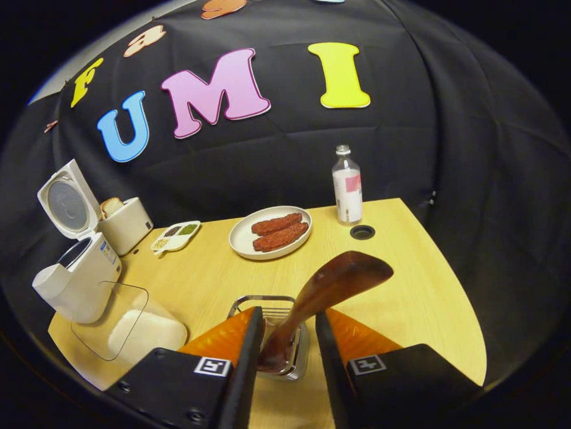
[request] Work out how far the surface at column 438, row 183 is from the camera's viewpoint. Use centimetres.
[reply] 56 centimetres
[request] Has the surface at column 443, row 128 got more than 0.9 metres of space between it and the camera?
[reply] no
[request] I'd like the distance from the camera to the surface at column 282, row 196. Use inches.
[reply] 26 inches
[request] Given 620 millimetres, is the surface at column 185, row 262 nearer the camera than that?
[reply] yes
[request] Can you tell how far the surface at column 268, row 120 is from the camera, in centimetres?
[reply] 54 centimetres
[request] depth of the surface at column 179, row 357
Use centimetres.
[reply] 6 centimetres
